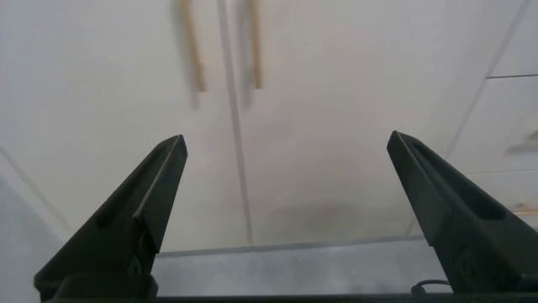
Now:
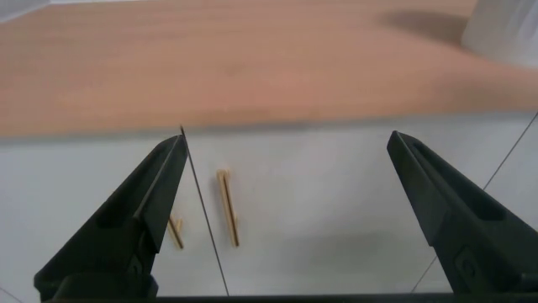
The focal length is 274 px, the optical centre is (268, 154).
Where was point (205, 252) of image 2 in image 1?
[221, 122]
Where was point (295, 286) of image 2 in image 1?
[309, 188]
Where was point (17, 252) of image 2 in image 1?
[31, 108]
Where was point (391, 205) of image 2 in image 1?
[411, 58]
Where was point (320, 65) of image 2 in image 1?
out of view
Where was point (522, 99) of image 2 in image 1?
out of view
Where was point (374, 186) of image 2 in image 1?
[396, 24]
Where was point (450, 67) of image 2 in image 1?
out of view
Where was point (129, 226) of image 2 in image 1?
on the gripper
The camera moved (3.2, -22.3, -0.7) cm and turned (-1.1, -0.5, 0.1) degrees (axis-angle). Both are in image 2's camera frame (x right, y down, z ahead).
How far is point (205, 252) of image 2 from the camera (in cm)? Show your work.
In image 1: (221, 122)
Lens distortion: small
With the camera's turn undone = (221, 122) rotated by (1.1, 0.5, -0.1) degrees = (223, 117)
Shift in y = 117 - 252 = -135 px
Pixels from centre = 117 - 154 = -37 px
Depth = (focal length × move down - pixels from centre × move ahead) / shift = (274 × (-22.3) - (-37) × (-0.7)) / (-135) = (-6110.2 - 25.9) / (-135) = -6136.1 / (-135) = 45.5 cm
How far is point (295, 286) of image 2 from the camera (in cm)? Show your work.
In image 1: (309, 188)
Lens distortion: small
With the camera's turn undone = (309, 188) rotated by (1.1, 0.5, -0.1) degrees = (311, 183)
Shift in y = 183 - 286 = -103 px
Pixels from centre = 183 - 154 = 29 px
Depth = (focal length × move down - pixels from centre × move ahead) / shift = (274 × (-22.3) - 29 × (-0.7)) / (-103) = (-6110.2 - (-20.3)) / (-103) = -6089.9 / (-103) = 59.1 cm
